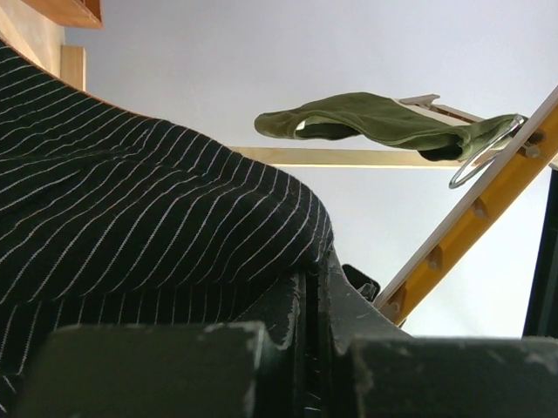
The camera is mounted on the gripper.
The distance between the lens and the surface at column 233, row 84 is 0.625 meters.
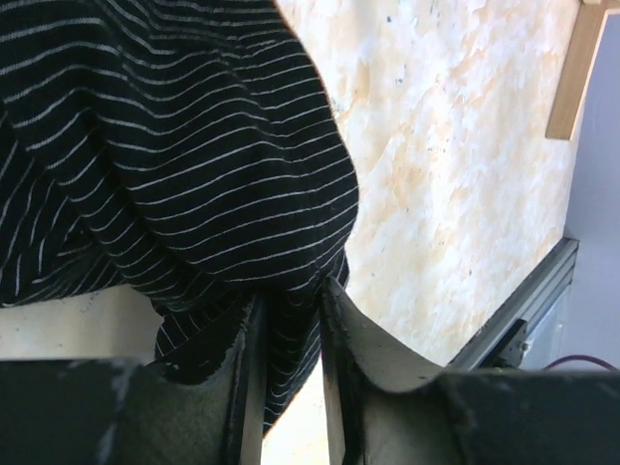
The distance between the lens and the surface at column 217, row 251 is 0.127 meters.
